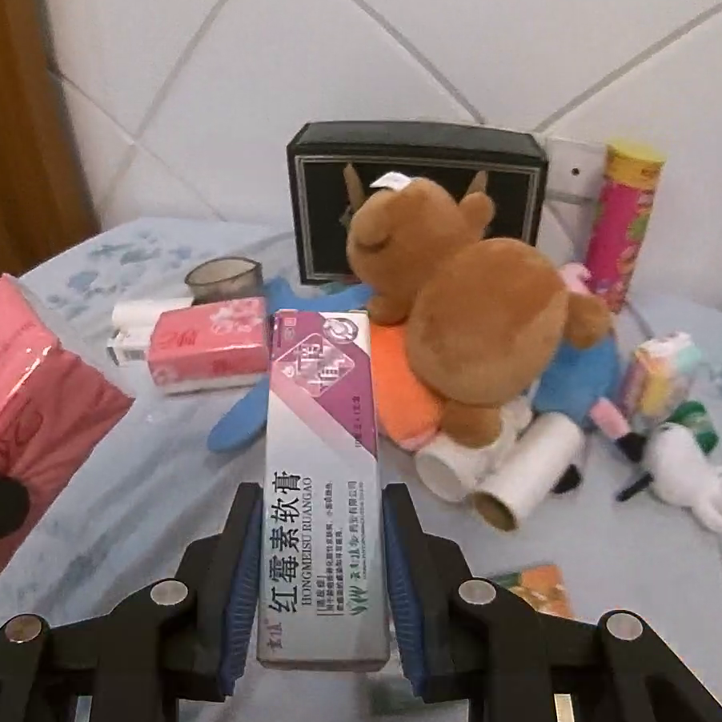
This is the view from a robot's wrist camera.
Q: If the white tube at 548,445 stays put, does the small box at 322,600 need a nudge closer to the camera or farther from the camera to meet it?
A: farther
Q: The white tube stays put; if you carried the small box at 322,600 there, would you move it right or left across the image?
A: right
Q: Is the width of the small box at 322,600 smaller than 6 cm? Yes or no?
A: Yes
